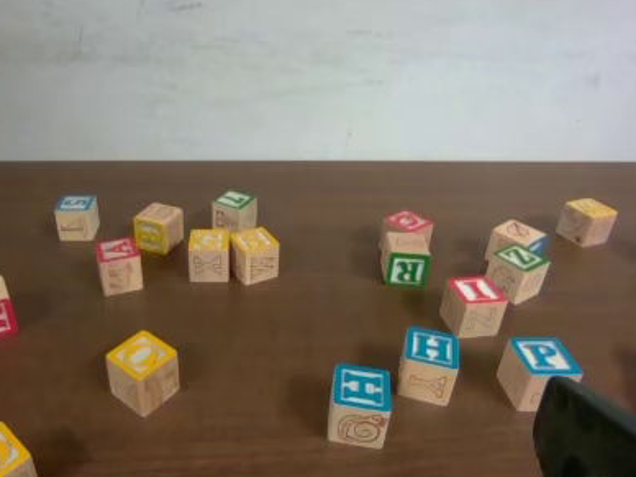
Sideways distance, fingertips to the cube at <359, 405>?
A) right 61 millimetres B) left 61 millimetres
A)

Is the block at <140, 361> left or right of the gripper, and by how much?
A) right 57 millimetres B) left 57 millimetres
B)

How far does the arm still need to advance before the fingertips are even with the block at <140, 361>?
A) 167 millimetres B) 353 millimetres
A)

Where along the depth axis is the cube at <359, 405>, counting from the camera?
A) 191 millimetres B) 134 millimetres C) 274 millimetres
C)

